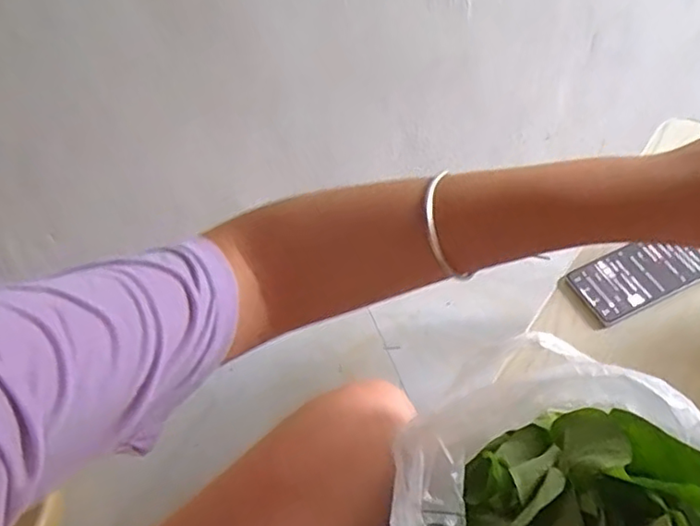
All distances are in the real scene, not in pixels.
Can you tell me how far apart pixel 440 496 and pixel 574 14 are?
850mm

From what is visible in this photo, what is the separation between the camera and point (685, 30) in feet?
3.408

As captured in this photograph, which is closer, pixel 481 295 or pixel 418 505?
pixel 418 505

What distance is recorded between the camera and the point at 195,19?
0.849 metres

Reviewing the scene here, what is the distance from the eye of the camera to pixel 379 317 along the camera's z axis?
1.069 metres

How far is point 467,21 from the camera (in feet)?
3.183

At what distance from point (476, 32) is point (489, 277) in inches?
16.05

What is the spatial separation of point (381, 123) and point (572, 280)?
0.576 m

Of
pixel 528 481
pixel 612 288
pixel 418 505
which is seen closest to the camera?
pixel 418 505

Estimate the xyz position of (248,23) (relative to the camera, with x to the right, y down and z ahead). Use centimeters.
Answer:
(-14.0, -33.4, 88.2)

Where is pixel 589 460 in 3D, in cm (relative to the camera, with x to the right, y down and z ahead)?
(16.8, 13.8, 40.7)

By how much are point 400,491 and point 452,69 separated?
0.815m

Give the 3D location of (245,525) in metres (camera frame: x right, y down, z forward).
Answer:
(-0.086, 0.217, 0.493)

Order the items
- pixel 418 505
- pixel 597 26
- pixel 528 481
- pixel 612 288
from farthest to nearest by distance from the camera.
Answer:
pixel 597 26, pixel 612 288, pixel 528 481, pixel 418 505

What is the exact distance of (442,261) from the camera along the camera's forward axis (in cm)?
35.5

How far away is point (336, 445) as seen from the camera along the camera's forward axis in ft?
1.606

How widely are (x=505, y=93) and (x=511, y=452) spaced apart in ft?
2.515

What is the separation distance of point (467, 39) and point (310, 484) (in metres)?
0.774

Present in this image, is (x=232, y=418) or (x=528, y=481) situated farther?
(x=232, y=418)

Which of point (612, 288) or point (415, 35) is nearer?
point (612, 288)

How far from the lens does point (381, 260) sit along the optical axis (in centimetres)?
36.9

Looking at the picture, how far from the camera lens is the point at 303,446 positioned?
496 mm

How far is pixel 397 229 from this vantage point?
35.8 centimetres
